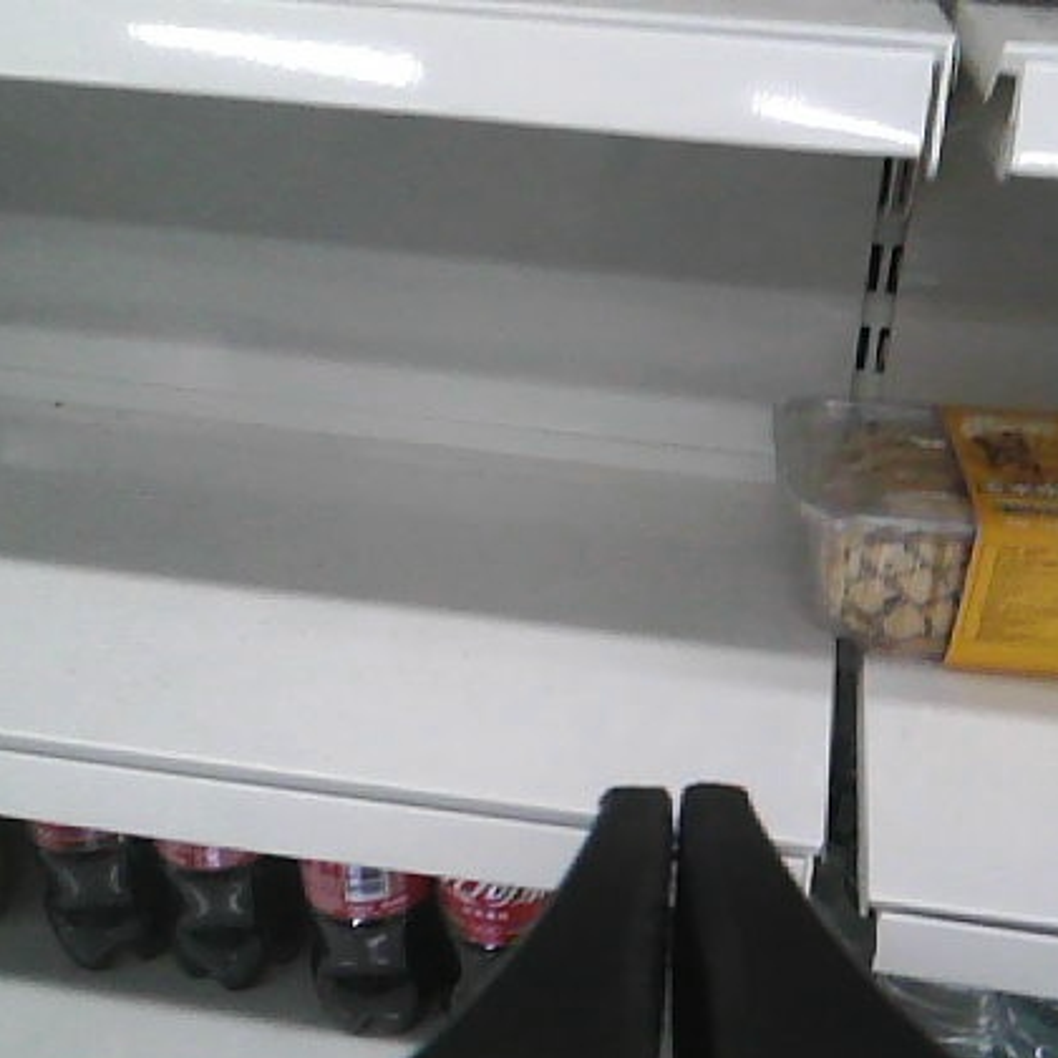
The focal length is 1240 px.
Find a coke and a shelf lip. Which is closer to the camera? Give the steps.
Coke: pixel (107, 908), depth ≈ 77.9 cm
Shelf lip: pixel (845, 76), depth ≈ 33.9 cm
Compare the depths: 33.9 < 77.9
Closer: shelf lip
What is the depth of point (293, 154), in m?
0.736
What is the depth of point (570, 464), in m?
0.799
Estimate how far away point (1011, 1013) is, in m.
0.609
